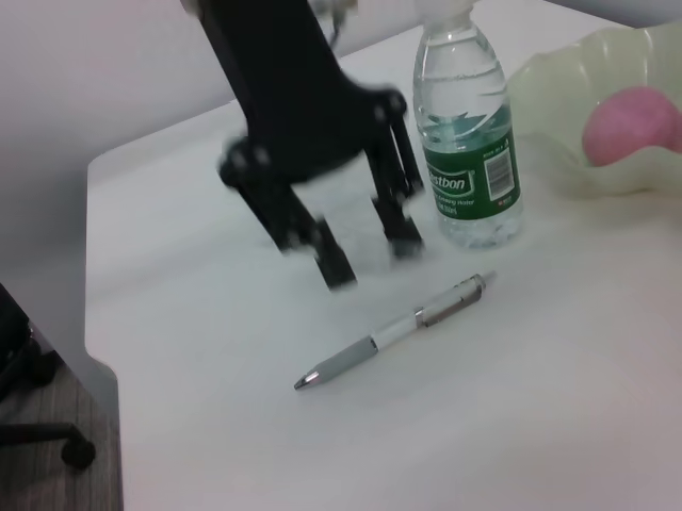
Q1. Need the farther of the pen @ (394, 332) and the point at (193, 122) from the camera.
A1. The point at (193, 122)

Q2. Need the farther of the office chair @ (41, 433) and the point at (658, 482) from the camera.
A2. The office chair @ (41, 433)

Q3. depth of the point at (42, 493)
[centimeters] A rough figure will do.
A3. 145 centimeters

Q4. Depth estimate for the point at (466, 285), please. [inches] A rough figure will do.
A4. 16 inches

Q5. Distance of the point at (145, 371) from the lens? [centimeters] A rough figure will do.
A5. 45 centimeters

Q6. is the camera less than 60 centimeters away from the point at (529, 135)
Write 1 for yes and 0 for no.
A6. 1

